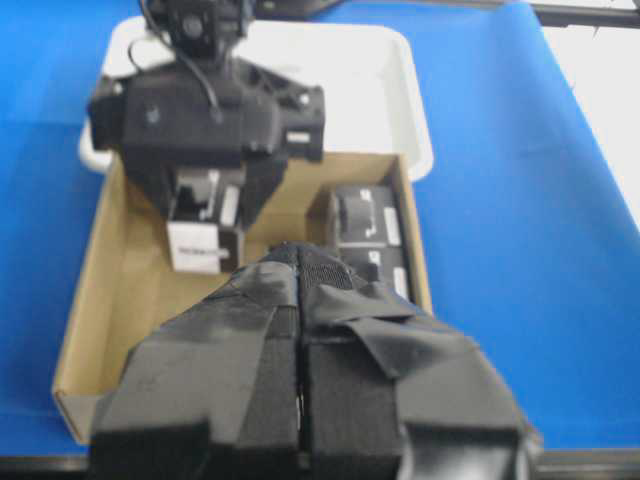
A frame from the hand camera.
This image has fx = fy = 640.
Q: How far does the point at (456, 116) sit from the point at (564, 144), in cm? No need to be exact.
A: 11 cm
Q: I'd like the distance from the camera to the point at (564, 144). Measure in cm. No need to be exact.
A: 62 cm
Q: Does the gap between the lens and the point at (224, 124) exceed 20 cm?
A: yes
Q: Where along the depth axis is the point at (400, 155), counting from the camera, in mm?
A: 502 mm
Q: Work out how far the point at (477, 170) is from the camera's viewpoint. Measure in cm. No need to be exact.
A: 59 cm
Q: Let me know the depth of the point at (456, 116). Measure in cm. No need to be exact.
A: 64 cm
